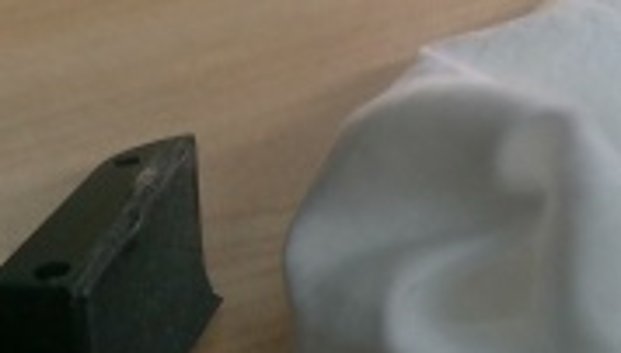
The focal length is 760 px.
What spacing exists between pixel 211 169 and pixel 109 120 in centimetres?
1.7

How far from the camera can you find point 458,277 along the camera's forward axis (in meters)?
0.088

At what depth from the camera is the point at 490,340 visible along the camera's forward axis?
85 millimetres

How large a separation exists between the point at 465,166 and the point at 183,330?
39 millimetres

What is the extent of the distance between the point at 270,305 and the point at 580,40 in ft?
0.194

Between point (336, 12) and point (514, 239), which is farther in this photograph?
point (336, 12)

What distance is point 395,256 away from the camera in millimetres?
90

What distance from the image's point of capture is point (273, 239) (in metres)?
0.101

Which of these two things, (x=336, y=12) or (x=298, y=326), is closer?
(x=298, y=326)

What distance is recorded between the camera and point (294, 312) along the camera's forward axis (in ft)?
0.299

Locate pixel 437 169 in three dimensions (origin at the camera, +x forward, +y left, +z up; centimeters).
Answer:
(9.3, -1.6, 0.1)

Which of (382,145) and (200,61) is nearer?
(382,145)

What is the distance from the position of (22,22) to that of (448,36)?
68mm

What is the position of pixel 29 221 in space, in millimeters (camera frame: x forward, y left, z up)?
(107, 38, -6)

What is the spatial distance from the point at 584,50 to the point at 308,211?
0.157 feet

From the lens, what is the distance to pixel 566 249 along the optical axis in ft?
0.283

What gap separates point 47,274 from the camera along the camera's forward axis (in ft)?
0.224

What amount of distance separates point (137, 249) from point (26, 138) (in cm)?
4.6

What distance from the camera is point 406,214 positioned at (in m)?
0.092

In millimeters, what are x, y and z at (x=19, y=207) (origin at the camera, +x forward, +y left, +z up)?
(108, 40, -4)

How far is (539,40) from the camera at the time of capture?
10.9cm
